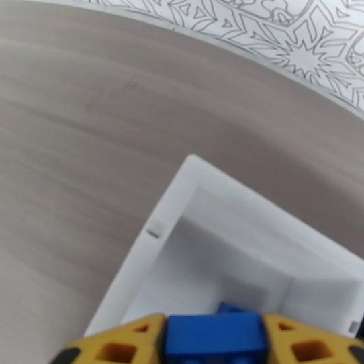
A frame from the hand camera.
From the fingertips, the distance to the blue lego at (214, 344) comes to 1.9 cm.
